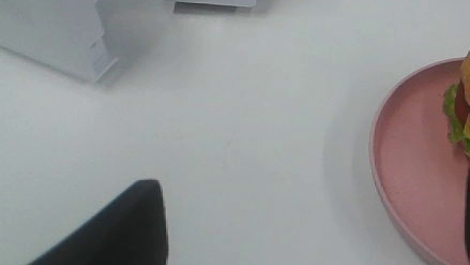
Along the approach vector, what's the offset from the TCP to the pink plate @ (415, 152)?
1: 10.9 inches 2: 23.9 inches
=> 1
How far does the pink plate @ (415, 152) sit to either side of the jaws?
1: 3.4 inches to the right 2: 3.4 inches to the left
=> 1
